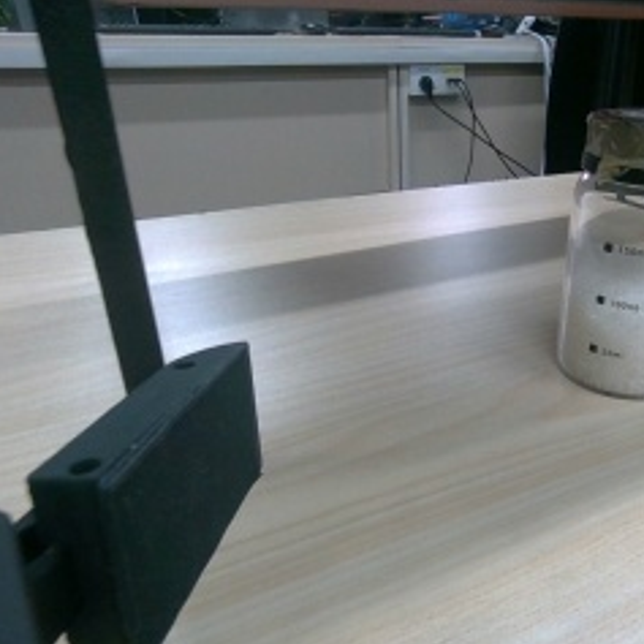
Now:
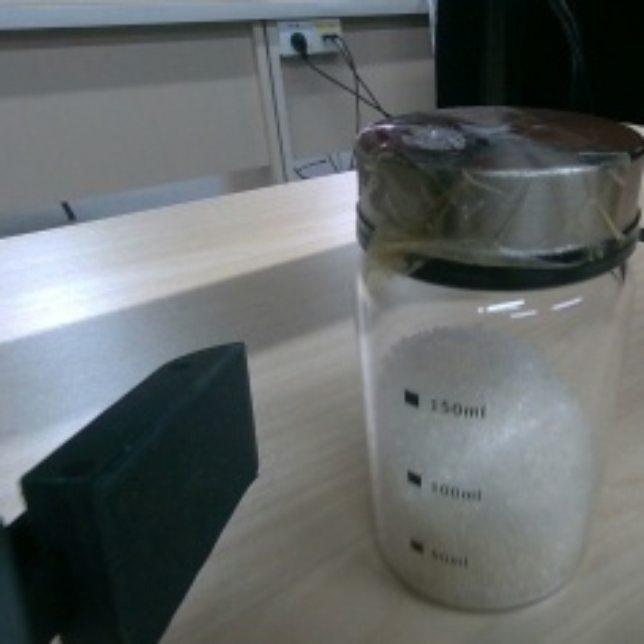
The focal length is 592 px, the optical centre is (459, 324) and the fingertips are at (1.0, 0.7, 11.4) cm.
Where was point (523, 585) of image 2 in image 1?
out of view
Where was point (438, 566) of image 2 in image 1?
[604, 361]
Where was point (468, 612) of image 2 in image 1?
[616, 397]
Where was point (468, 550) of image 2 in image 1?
[625, 348]
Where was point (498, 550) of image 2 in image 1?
[642, 350]
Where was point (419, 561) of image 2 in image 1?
[592, 359]
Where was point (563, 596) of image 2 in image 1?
out of view
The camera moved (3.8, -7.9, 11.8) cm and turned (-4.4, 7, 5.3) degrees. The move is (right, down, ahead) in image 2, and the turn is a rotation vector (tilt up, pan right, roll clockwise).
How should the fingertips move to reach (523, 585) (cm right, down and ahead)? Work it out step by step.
Match in image 1: out of view, so can't triangulate
Depth by eye ≈ 17.5 cm
Right of the camera = (x - centre x) · depth / focal length = (523 - 459) · 17.5 / 592 = 1.9 cm
Down from the camera = (y - centre y) · depth / focal length = (585 - 324) · 17.5 / 592 = 7.7 cm
Offset = (right, down, depth) - fingertips = (1.9, 7.7, 17.5) - (1.0, 0.7, 11.4) = (0.9, 7.0, 6.1) cm
Between the fingers? no
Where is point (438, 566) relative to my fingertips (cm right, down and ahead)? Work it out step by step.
Match in image 1: (604, 361)
Lens distortion: small
With the camera's turn undone = (604, 361) rotated by (4.4, -7, -5.3) degrees = (530, 305)
Disparity in y = 305 - 566 = -261 px
Pixels from centre = 305 - 324 = -19 px
Depth = (focal length · move down - pixels from centre · move ahead) / disparity = (592 · (-7.9) - (-19) · 11.8) / (-261) = (-4676.8 - (-224.2)) / (-261) = -4452.6 / (-261) = 17.1 cm
Right of the camera = (x - centre x) · depth / focal length = (438 - 459) · 17.1 / 592 = -0.6 cm
Down from the camera = (y - centre y) · depth / focal length = (566 - 324) · 17.1 / 592 = 7.0 cm
Offset = (right, down, depth) - fingertips = (-0.6, 7.0, 17.1) - (1.0, 0.7, 11.4) = (-1.6, 6.3, 5.7) cm
Between the fingers? no
